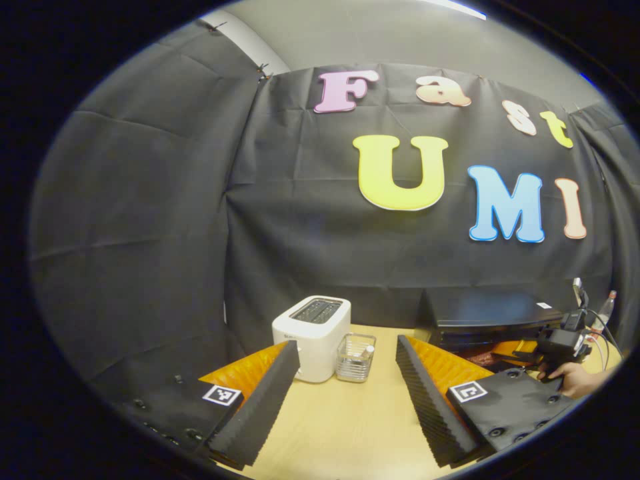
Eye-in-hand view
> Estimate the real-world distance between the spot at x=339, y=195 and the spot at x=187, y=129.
25.1 inches
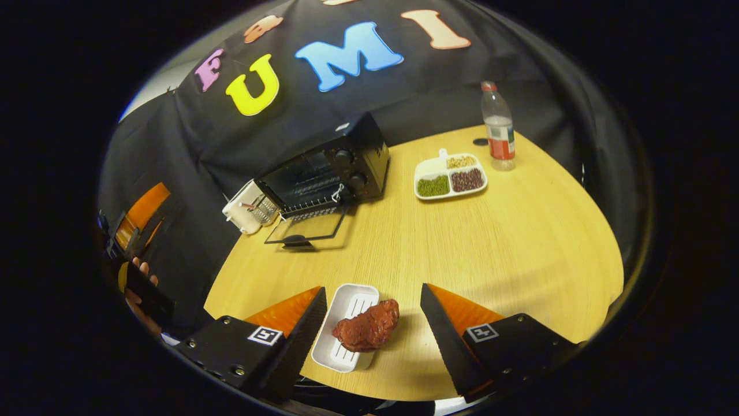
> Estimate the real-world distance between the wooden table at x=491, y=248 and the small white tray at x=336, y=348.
10.6 inches
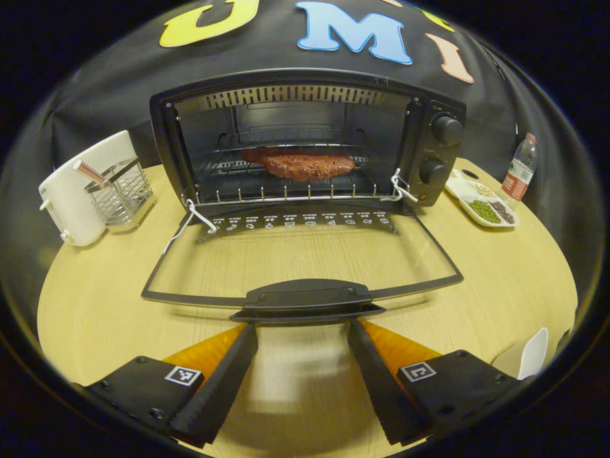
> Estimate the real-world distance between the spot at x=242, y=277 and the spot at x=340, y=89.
9.4 inches
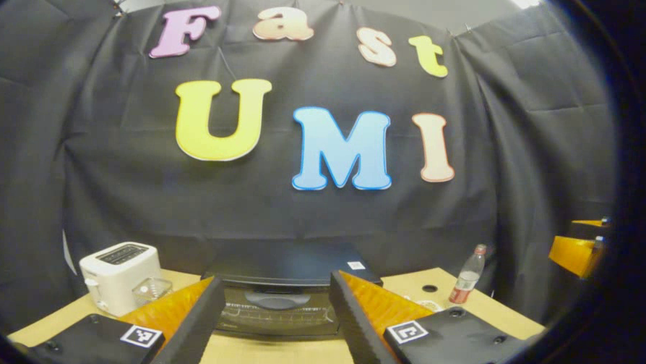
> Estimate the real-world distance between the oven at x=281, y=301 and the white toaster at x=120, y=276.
14.4 inches
